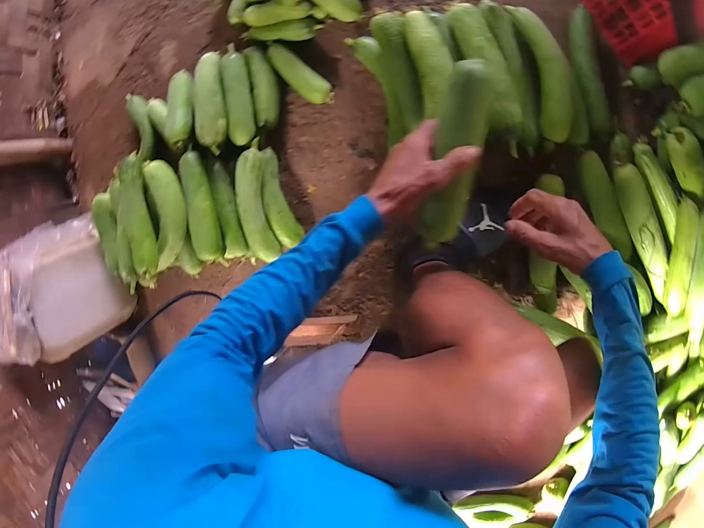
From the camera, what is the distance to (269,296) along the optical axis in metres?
0.337

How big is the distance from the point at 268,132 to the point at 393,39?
0.300 m

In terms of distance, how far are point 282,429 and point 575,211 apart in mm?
388

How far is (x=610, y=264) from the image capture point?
0.937ft

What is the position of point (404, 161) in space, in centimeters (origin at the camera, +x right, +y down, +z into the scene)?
(5.9, -11.3, 37.4)

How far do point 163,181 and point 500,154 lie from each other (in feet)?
2.009

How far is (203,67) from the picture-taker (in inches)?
21.43

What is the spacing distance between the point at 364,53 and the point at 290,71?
0.147 m

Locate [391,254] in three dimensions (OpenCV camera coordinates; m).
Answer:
(0.077, -0.020, 0.688)

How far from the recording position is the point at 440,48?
44.1 cm

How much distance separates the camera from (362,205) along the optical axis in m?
0.366

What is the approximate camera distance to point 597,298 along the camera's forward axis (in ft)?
0.991

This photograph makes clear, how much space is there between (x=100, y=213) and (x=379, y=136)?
25.86 inches

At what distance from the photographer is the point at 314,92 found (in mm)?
590

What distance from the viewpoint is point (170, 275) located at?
84.1 centimetres

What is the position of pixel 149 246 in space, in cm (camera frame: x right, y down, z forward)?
(-36.2, -3.4, 55.5)

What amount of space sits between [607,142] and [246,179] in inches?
26.51

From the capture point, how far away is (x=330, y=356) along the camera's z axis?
15.28 inches
